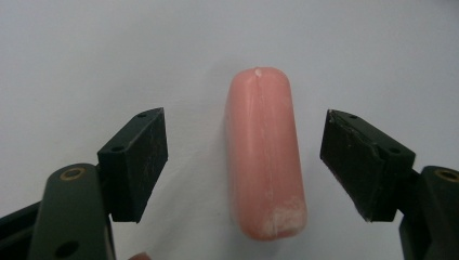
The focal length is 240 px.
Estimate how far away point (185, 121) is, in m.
0.158
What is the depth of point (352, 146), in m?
0.086
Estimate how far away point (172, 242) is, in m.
0.139
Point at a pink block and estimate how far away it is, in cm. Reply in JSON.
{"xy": [269, 203], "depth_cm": 9.7}
